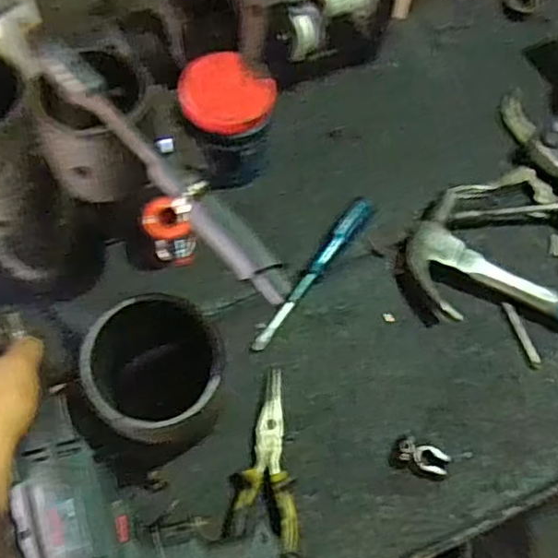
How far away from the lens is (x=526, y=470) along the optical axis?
0.582m

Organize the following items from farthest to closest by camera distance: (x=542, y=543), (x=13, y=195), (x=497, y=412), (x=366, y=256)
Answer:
(x=542, y=543)
(x=366, y=256)
(x=497, y=412)
(x=13, y=195)

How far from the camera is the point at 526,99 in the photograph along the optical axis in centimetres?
75.9

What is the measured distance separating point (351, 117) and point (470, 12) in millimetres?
198

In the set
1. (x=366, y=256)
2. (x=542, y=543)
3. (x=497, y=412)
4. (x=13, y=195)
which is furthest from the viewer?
(x=542, y=543)

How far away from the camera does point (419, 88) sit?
2.477ft

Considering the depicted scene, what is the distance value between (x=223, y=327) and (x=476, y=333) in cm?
25.1

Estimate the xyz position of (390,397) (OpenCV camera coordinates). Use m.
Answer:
(0.108, 0.116, 0.613)

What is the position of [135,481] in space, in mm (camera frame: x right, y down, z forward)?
(-130, 184, 555)

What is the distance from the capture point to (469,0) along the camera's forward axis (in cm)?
79.3

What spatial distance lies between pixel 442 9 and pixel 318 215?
11.73 inches

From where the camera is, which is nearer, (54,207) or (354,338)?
(54,207)

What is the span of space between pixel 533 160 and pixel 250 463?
1.429 ft

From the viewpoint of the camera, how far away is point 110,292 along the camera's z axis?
2.092ft

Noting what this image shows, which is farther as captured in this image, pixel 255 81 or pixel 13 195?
pixel 255 81

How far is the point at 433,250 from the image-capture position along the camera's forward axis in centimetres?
64.0

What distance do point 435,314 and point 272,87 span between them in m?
0.274

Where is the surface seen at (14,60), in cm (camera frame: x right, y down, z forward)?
(-19.2, -15.7, 46.4)

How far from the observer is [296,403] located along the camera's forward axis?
609 mm

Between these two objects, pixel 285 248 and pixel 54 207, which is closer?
pixel 54 207

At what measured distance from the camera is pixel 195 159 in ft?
2.062

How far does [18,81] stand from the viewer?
467 millimetres

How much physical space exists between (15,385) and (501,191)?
53.3 centimetres
